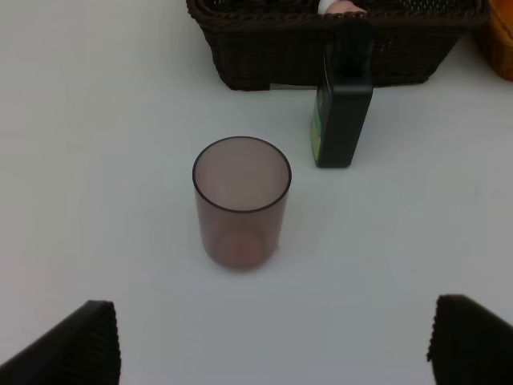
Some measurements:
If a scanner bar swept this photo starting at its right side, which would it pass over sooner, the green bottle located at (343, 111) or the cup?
the green bottle
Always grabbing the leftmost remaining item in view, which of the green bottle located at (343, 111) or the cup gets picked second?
the green bottle
